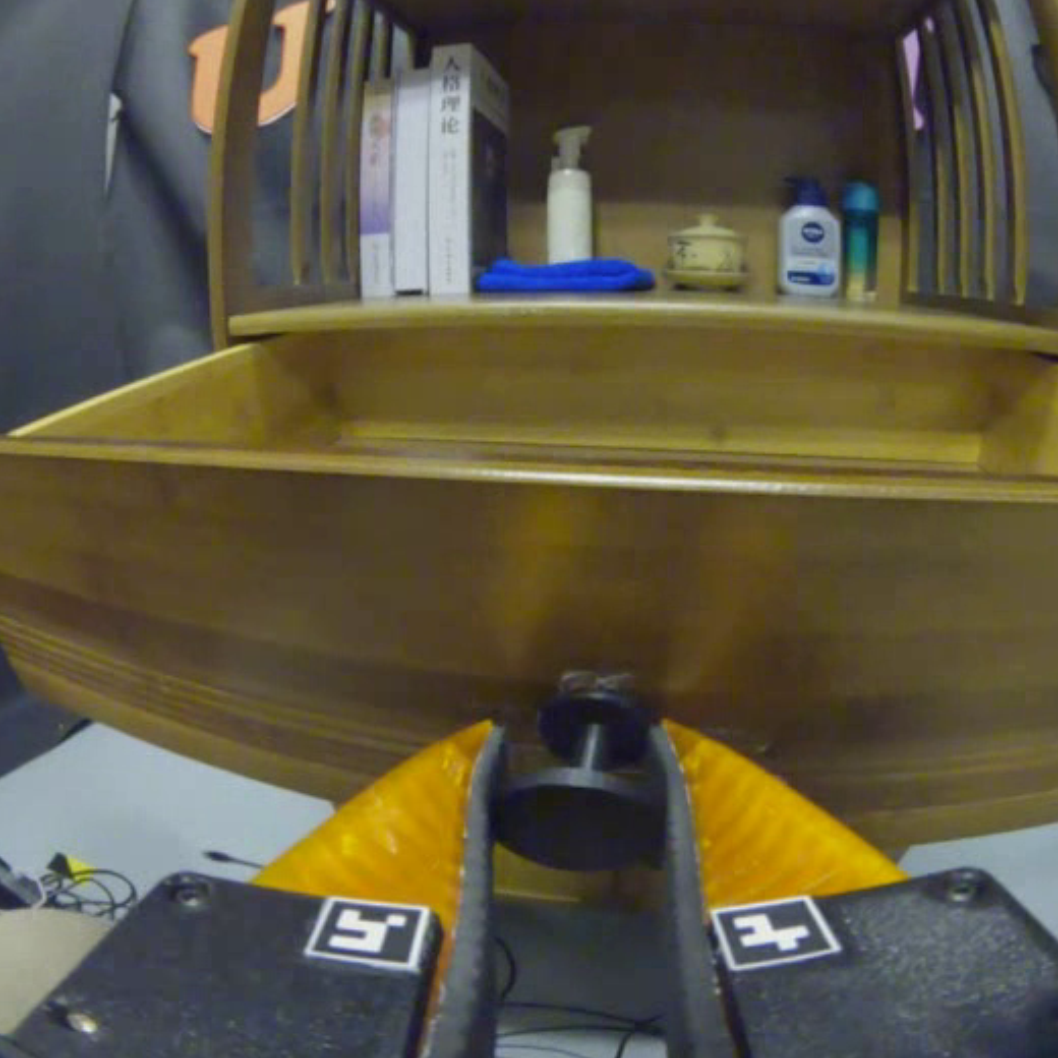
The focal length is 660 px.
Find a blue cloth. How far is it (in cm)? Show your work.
Pixel: (574, 273)
Edges: (479, 275), (652, 275)
Span in the image = 652 - 479 = 173 px
Real span ≈ 15.1 cm
Distance from the camera = focal length * real span / span in the image = 660 * 15.1 / 173 = 57.6 cm
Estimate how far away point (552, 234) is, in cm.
61.0
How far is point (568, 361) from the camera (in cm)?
41.6
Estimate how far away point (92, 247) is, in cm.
81.9
